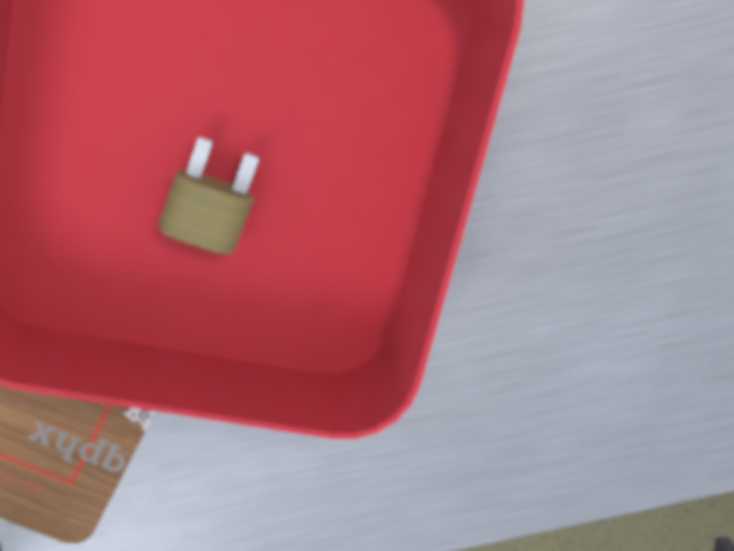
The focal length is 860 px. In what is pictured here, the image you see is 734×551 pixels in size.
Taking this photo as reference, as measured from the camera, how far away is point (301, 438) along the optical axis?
0.451m

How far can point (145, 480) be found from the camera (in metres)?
0.446

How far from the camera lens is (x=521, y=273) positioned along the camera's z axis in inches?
17.22

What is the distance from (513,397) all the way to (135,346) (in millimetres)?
197

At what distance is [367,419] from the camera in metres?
0.390

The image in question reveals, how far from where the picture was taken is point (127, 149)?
0.380 m

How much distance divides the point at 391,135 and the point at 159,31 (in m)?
0.115

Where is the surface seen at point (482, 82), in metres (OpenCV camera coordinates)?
(0.047, -0.079, 0.356)

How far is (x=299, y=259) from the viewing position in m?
0.412

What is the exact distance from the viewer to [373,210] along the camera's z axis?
1.342ft

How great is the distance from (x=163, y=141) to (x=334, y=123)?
3.10 inches

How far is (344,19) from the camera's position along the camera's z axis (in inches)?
14.81

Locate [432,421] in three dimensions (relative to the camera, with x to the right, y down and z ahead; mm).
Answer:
(33, 76, 459)

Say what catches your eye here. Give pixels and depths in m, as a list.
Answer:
- bin (240,62): 0.375 m
- charger (208,204): 0.373 m
